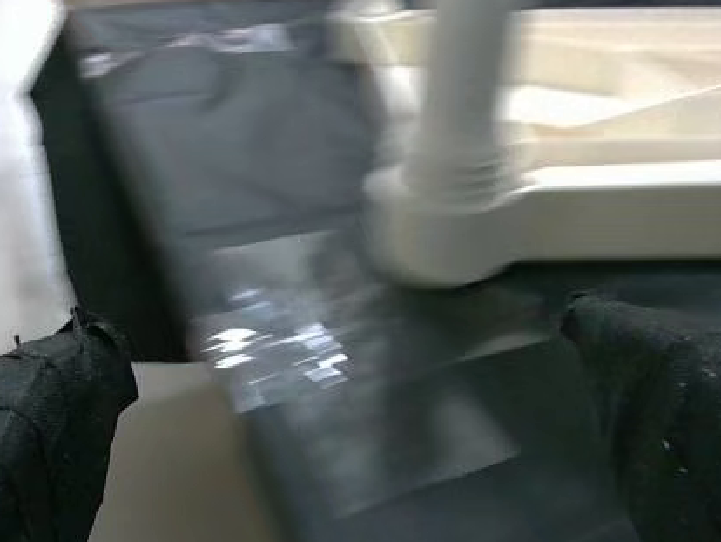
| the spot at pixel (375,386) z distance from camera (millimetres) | 244 |
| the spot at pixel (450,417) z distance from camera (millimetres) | 232 |
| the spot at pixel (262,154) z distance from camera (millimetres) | 418 |
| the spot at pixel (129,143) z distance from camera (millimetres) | 443 |
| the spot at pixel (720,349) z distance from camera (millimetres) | 79 |
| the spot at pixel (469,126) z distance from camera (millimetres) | 265 |
